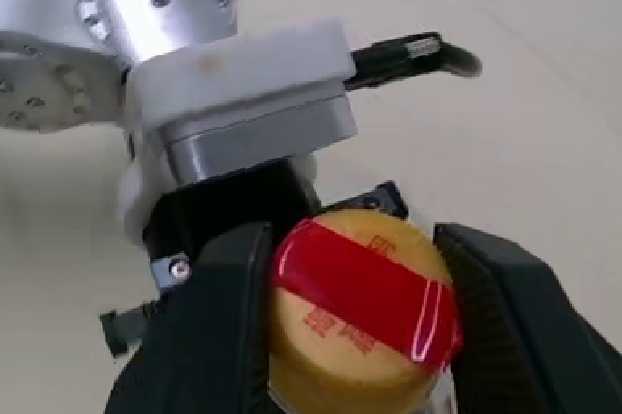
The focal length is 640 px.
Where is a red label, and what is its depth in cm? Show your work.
Pixel: (390, 305)
Edge pixels: (275, 271), (458, 315)
Size in pixels = sqrt((458 - 275)^2 + (315 - 271)^2) = 188 px
Actual size: about 2.5 cm
Depth = focal length * actual size / size in pixels = 640 * 2.5 / 188 = 8.5 cm
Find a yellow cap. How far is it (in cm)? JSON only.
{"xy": [337, 376], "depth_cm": 7.8}
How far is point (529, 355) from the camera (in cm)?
6.7
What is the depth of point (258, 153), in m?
0.134
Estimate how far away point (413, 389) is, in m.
0.079
